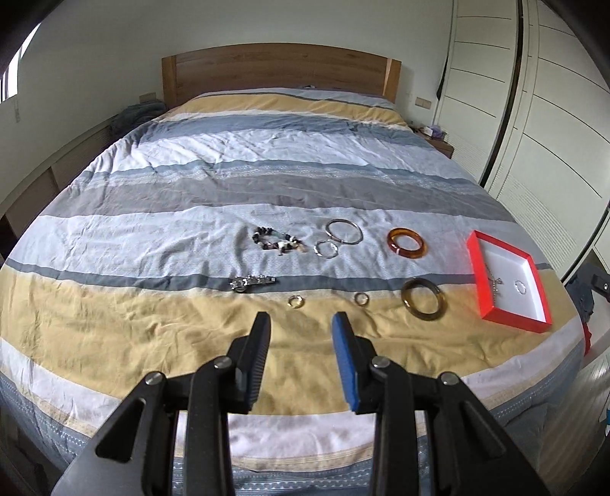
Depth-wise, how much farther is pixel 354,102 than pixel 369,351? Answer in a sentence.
Pixel 354,102 is more remote from the camera than pixel 369,351 by 1222 millimetres.
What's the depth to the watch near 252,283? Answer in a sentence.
The distance from the camera to the watch near 252,283 is 322 millimetres.
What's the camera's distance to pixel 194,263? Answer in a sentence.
The photo places pixel 194,263 at a depth of 336 millimetres.
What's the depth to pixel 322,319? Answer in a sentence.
The z-distance from the camera to pixel 322,319 is 291 millimetres.
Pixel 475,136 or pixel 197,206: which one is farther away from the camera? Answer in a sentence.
Depth comparison of pixel 475,136 and pixel 197,206: the farther is pixel 475,136.
